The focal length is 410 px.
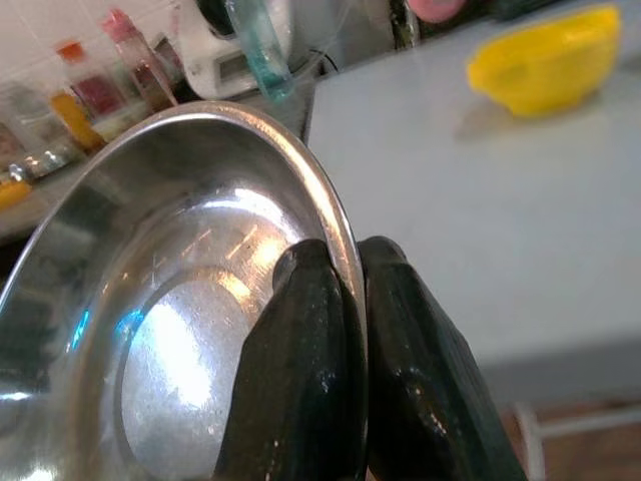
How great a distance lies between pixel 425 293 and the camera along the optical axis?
7.1 centimetres

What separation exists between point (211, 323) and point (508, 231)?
19.8 cm

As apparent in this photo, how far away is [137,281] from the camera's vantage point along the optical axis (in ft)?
0.562

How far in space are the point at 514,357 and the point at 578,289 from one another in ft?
0.183

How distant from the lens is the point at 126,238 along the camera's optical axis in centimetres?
17.5

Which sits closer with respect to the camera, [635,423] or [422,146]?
[422,146]

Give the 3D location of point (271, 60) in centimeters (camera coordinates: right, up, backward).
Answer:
(-8.2, 30.7, -71.7)

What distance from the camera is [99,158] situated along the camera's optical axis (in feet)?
0.513

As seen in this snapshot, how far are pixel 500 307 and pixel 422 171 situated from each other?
0.182 metres

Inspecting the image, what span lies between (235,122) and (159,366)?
0.094 m

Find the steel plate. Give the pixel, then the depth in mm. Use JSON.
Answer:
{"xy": [180, 300], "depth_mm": 153}

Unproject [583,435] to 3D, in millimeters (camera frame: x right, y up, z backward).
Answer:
(568, -431, -862)

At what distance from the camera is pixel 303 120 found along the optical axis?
0.632 m

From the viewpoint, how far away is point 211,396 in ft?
0.413

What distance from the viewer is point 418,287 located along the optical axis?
7.1 centimetres

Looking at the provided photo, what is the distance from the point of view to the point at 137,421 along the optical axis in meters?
0.146

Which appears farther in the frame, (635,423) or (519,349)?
(635,423)

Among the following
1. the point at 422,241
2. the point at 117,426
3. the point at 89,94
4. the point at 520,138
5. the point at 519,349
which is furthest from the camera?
the point at 89,94
